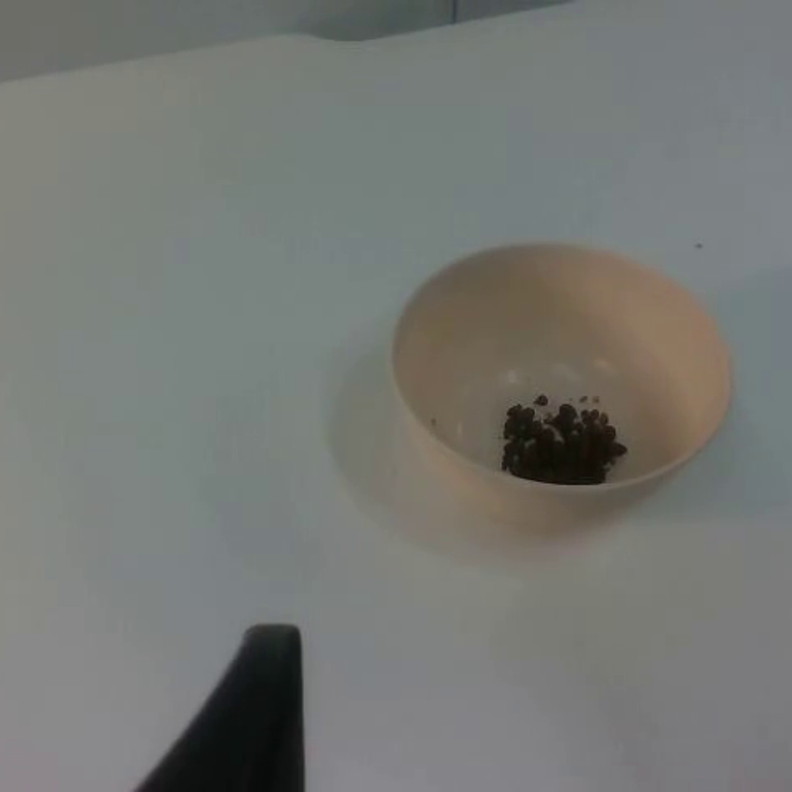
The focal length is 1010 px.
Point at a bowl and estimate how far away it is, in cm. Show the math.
Pixel: (570, 322)
Edges: (416, 445), (698, 304)
Size in the image = √((698 - 416)² + (445 - 304)²) = 315 px
Actual size ≈ 14.3 cm
Depth = focal length · actual size / size in the image = 1010 · 14.3 / 315 = 45.9 cm
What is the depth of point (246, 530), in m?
0.47
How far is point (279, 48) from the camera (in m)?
0.74
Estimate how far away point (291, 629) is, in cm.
43.3
